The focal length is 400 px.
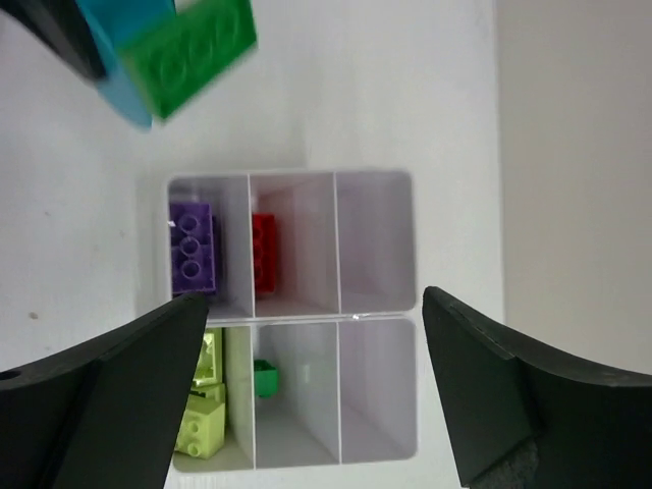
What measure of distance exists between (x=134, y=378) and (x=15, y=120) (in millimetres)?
266

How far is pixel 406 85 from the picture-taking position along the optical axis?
1.439 feet

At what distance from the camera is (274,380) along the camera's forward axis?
1.047 ft

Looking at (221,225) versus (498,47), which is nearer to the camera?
(221,225)

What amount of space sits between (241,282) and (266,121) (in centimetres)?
16.2

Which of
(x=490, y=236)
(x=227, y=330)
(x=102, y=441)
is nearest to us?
(x=102, y=441)

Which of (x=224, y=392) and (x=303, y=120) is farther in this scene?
(x=303, y=120)

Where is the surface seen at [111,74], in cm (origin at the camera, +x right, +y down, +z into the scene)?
(-8.5, -6.8, 15.7)

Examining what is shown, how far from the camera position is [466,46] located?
1.592 feet

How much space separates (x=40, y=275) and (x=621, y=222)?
19.52 inches

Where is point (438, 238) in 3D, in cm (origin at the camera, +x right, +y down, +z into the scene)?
(12.5, -1.0, 45.6)

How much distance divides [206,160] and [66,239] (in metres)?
0.118

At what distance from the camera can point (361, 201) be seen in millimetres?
307

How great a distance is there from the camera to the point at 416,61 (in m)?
0.446

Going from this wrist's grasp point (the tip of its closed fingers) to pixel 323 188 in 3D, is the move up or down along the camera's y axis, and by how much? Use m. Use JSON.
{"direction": "up", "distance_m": 0.058}

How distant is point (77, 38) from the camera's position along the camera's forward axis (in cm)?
13.8

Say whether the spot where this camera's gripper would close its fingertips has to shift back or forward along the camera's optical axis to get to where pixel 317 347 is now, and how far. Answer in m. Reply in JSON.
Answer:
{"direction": "forward", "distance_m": 0.134}

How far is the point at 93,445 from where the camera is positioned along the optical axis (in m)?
0.080

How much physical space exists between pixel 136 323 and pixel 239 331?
16.4 centimetres

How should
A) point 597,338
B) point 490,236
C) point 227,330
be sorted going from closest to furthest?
point 227,330
point 597,338
point 490,236

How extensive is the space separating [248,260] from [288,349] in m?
0.099

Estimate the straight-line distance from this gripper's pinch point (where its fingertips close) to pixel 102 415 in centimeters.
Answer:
8.0

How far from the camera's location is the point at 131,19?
0.487ft

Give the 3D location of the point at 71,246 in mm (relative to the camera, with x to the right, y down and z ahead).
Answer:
(-182, -1, 284)

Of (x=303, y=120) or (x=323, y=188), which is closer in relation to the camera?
(x=323, y=188)

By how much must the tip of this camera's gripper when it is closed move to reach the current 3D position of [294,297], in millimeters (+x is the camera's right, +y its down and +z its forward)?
(-20, 20, 163)

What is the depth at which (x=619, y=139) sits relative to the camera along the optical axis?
0.384 metres
